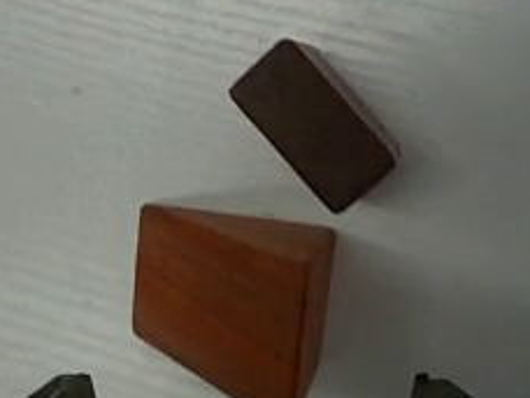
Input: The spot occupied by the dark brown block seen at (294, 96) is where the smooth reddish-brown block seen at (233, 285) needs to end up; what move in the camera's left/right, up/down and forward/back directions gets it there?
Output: Right 1.0 cm; up 3.2 cm; back 1.3 cm
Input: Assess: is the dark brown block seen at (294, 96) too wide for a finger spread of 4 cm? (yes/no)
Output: No
